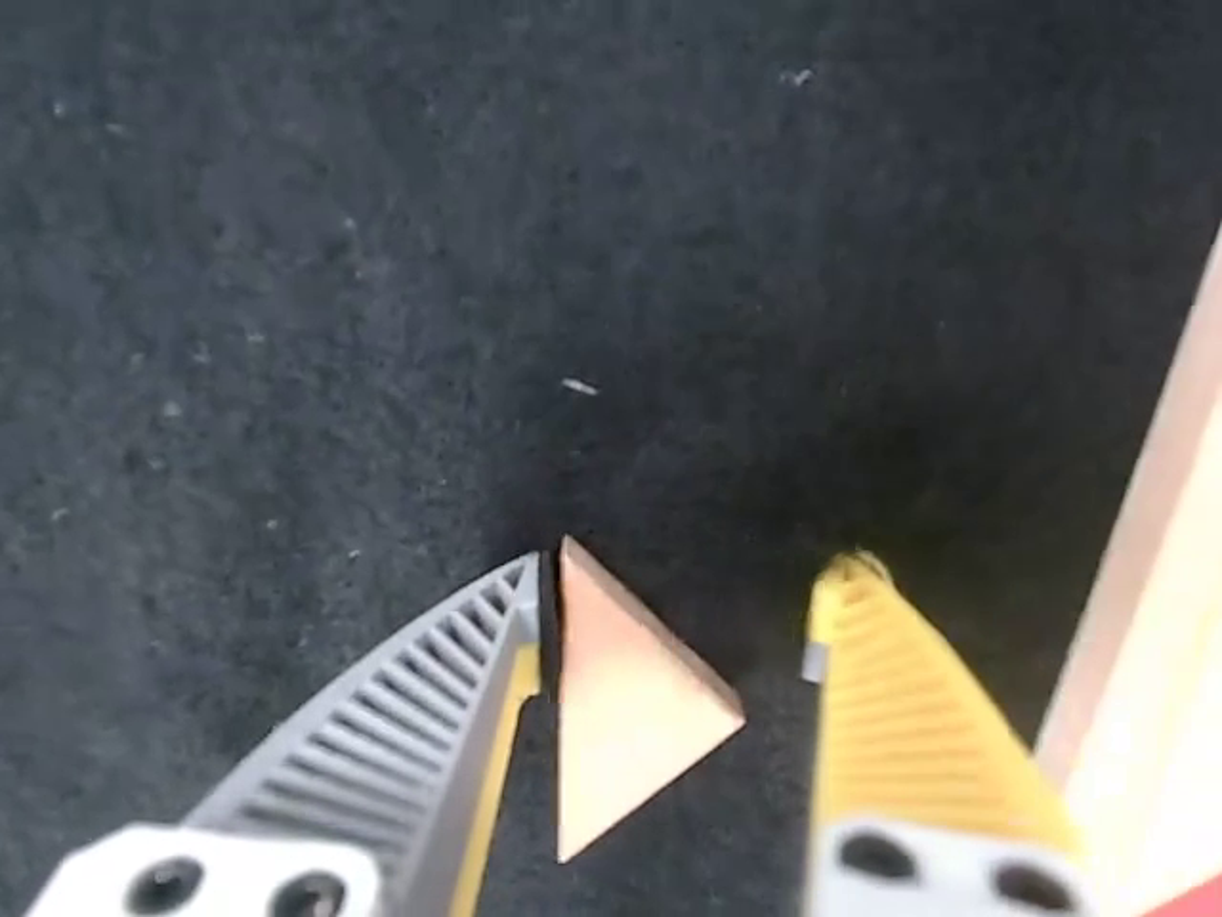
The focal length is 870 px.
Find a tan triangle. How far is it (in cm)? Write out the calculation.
Pixel: (623, 717)
Edge pixels: (558, 700), (739, 700)
Size in the image = 739 − 558 = 181 px
True size ≈ 2.4 cm
Distance from the camera = focal length × true size / size in the image = 870 × 2.4 / 181 = 11.5 cm
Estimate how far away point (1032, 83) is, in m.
0.091
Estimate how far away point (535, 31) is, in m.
0.090
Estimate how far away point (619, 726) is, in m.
0.114
